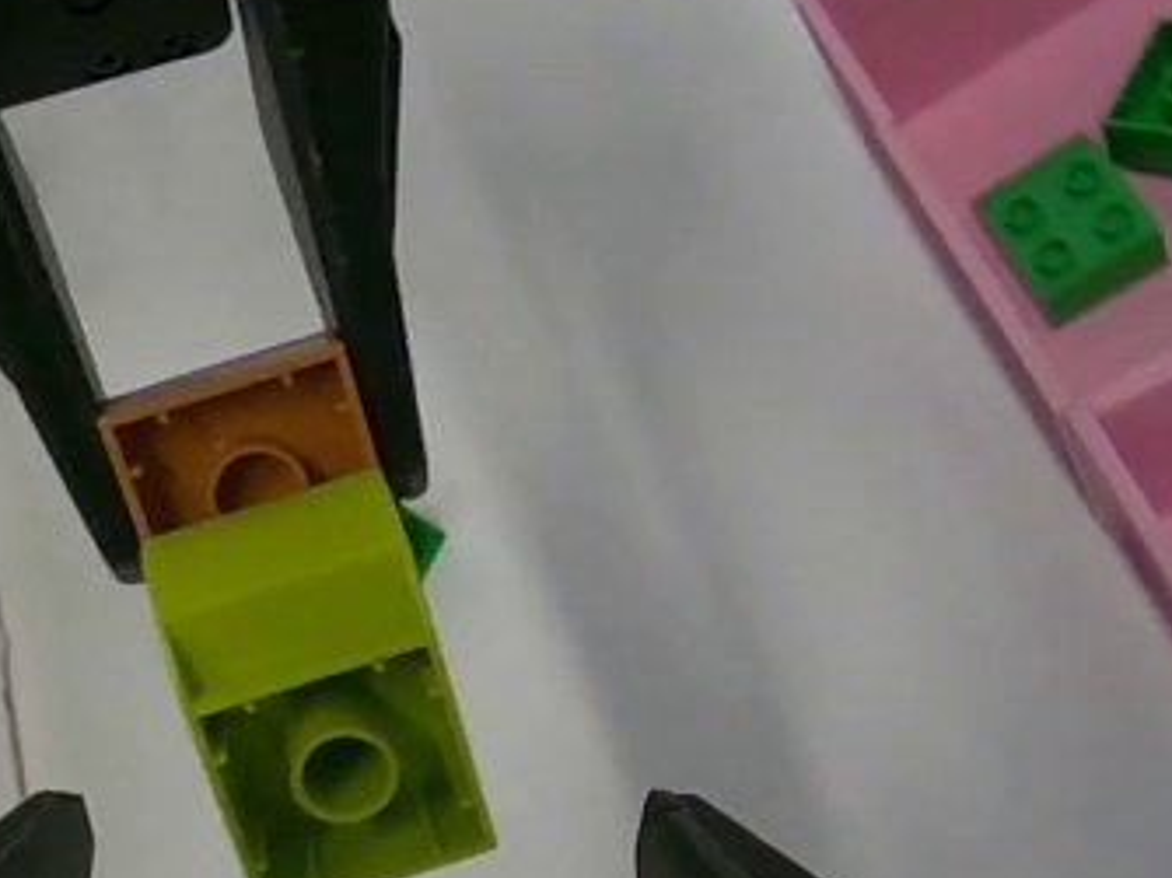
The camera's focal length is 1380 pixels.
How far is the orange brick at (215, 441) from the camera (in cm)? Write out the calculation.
Actual span ≈ 3.2 cm
Edges: (119, 472), (356, 397)
Span in pixels = √((356 − 119)² + (472 − 397)²) = 249 px
Depth = focal length × actual span / span in pixels = 1380 × 3.2 / 249 = 17.7 cm
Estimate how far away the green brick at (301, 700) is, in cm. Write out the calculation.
Actual span ≈ 3.2 cm
Edges: (195, 734), (438, 658)
Span in pixels = √((438 − 195)² + (734 − 658)²) = 255 px
Depth = focal length × actual span / span in pixels = 1380 × 3.2 / 255 = 17.3 cm
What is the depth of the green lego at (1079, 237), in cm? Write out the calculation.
Actual span ≈ 4.1 cm
Edges: (1034, 166), (1115, 293)
Span in pixels = √((1115 − 1034)² + (293 − 166)²) = 151 px
Depth = focal length × actual span / span in pixels = 1380 × 4.1 / 151 = 37.5 cm
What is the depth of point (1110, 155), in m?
0.365
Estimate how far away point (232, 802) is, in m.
0.175
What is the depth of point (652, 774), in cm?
39.6
